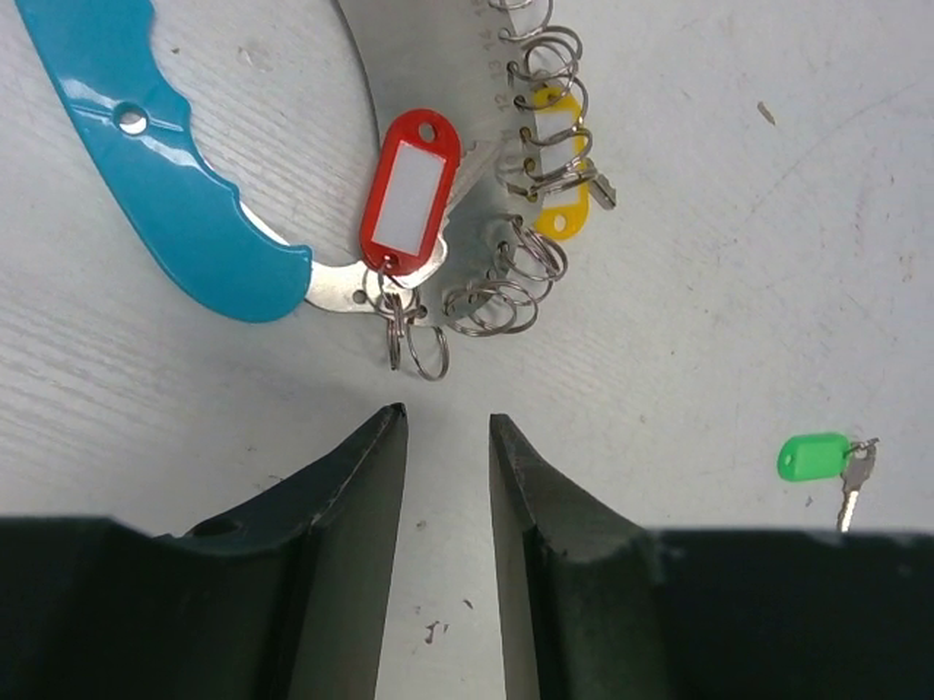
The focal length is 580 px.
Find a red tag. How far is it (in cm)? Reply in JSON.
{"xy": [419, 159], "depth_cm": 16.7}
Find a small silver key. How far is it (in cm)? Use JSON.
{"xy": [857, 473], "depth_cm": 29.7}
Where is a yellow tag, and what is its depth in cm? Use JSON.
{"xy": [562, 219], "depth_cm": 19.8}
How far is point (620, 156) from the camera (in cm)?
20.4
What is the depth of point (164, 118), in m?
0.14
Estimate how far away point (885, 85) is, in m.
0.26
